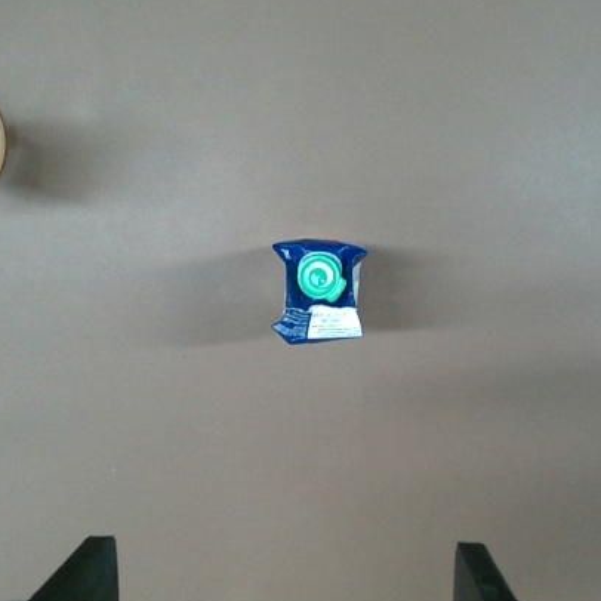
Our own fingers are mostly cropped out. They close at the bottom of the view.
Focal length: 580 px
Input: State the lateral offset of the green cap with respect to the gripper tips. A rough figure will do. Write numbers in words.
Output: right by one centimetre
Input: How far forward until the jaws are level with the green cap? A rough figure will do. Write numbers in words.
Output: twenty-five centimetres
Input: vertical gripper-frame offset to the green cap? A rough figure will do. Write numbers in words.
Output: up by nine centimetres
